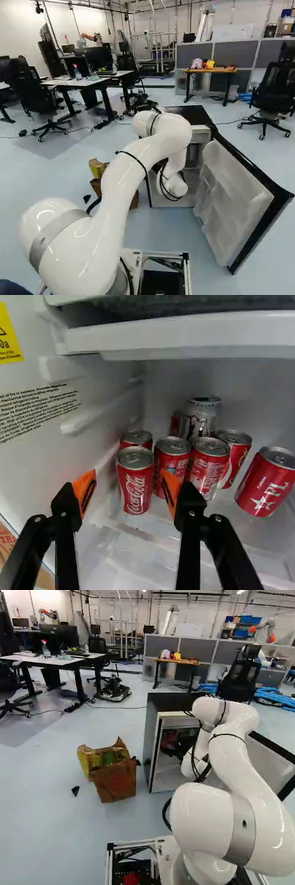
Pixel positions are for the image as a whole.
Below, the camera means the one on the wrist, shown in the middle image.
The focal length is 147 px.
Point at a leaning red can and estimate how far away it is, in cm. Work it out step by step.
Location: (266, 484)
Edges: (247, 512), (288, 450)
Apparent size = √((288 - 247)² + (512 - 450)²) = 74 px
True size ≈ 11.1 cm
Distance from the camera = focal length × true size / apparent size = 147 × 11.1 / 74 = 22.1 cm
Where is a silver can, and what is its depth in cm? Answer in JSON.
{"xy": [203, 421], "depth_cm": 25.4}
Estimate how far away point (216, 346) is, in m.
0.089
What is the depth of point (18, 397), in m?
0.106
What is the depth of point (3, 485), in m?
0.109
